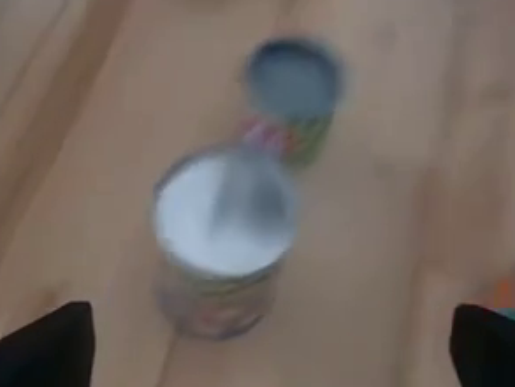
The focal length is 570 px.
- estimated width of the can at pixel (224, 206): 0.060 metres
